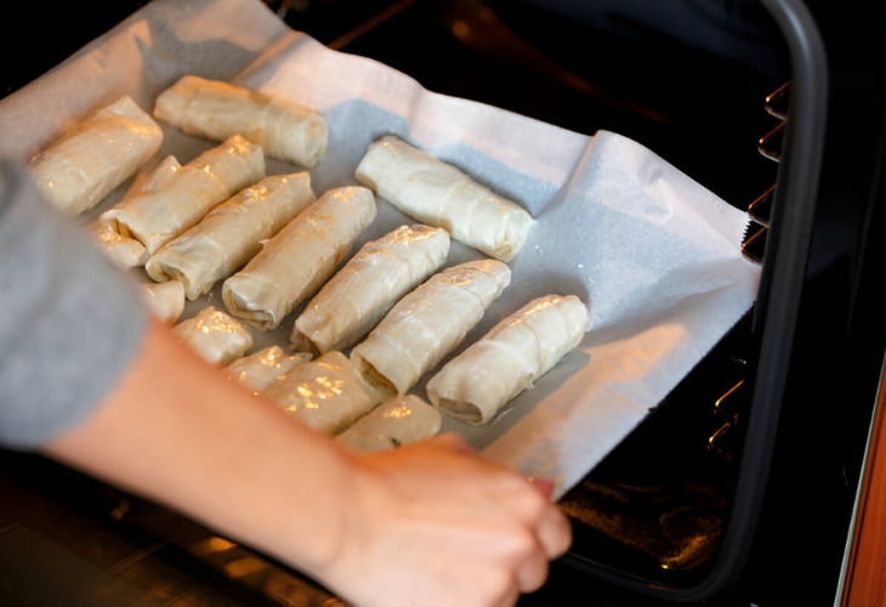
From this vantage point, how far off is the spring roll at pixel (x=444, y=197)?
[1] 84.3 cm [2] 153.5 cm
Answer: 1
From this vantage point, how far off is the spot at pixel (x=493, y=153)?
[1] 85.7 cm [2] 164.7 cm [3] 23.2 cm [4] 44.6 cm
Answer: 1
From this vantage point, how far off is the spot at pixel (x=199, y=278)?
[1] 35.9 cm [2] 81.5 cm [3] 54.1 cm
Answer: 2
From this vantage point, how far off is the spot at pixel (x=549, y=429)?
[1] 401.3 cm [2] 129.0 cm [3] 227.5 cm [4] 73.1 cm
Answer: 4
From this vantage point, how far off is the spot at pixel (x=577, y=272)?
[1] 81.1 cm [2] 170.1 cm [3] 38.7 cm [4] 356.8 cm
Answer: 1
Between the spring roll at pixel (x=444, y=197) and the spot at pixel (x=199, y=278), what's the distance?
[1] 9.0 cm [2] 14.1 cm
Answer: 2
